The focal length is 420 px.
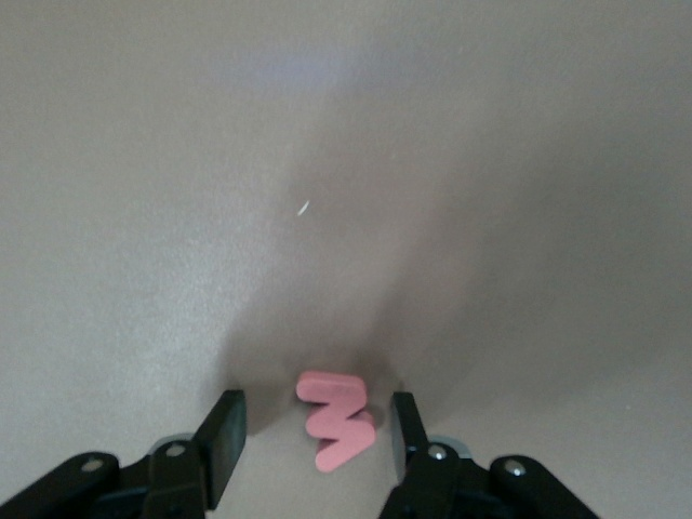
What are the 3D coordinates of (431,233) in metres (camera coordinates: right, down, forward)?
(0.030, -0.010, 0.149)

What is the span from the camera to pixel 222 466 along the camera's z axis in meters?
0.130

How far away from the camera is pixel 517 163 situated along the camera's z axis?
0.146m

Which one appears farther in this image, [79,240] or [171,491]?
[79,240]

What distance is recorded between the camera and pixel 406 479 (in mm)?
101

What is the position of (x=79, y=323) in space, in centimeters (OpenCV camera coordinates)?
(-10.1, 2.4, 15.6)

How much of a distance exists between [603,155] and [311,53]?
0.354 feet

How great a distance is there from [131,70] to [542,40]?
14.3 cm

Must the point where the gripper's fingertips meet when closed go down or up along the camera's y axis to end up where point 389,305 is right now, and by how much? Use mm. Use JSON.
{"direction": "up", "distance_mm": 44}

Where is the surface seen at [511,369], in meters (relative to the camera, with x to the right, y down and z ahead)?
(0.060, 0.040, 0.154)

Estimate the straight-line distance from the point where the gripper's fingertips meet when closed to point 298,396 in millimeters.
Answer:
20

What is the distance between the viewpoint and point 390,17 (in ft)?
0.468

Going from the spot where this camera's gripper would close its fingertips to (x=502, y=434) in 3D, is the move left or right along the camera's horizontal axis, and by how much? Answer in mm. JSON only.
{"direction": "right", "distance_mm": 68}

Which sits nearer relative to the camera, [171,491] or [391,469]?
[171,491]

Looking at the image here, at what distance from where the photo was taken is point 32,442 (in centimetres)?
16.1

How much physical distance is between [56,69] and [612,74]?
0.638ft

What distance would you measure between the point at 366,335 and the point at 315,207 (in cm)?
5.0

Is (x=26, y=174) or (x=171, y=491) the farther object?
(x=26, y=174)

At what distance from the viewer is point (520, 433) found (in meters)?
0.156

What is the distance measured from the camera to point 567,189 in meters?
0.147

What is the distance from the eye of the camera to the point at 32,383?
0.159 metres

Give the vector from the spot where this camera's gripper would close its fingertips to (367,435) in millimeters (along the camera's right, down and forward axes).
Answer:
(17, 3, -14)

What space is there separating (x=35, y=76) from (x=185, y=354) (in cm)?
11.3

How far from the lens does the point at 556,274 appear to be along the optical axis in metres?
0.150

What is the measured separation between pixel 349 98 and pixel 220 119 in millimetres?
46
